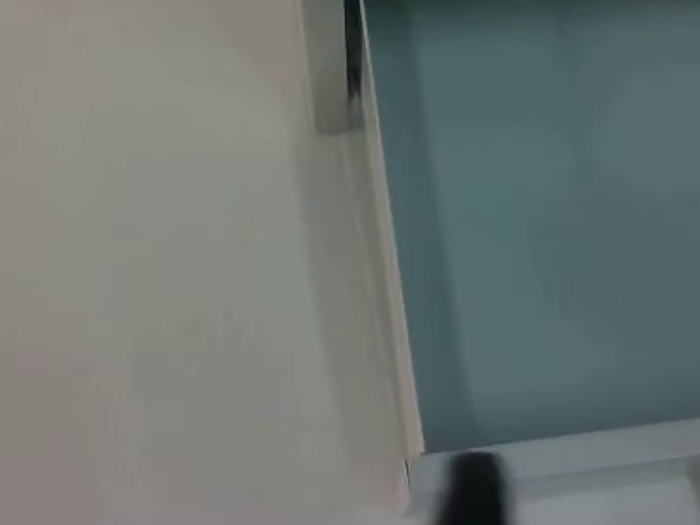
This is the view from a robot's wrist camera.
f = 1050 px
Need depth of the spot at pixel (302, 193) from the camera.
Options: 95.9 centimeters | 203.4 centimeters | 45.2 centimeters
45.2 centimeters
Can you tell how far the spot at pixel (494, 194) is from the camera?
Options: 9.0 centimeters | 26.0 centimeters | 44.3 centimeters | 15.3 centimeters
44.3 centimeters
Find the depth of the spot at pixel (378, 261).
Options: 88.7 centimeters | 180.2 centimeters | 366.2 centimeters | 43.6 centimeters
43.6 centimeters
